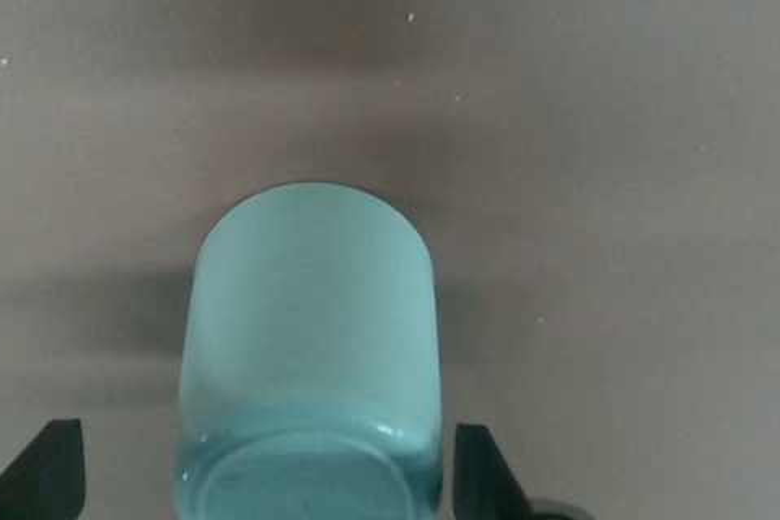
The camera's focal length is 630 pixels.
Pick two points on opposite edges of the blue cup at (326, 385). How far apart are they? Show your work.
Actual size ≈ 5.7 cm
Edges: (181, 385), (438, 385)
Size in the image = 438 − 181 = 257 px
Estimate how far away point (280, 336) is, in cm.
13.3
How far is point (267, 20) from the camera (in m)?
0.166
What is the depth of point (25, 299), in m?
0.206
